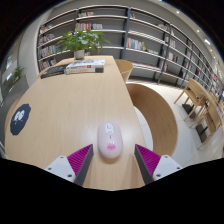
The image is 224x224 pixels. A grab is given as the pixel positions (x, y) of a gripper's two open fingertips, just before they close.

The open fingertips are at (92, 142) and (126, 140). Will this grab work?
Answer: Yes

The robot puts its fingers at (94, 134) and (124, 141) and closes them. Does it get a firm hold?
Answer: Yes

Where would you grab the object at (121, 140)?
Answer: [[93, 140], [125, 139]]

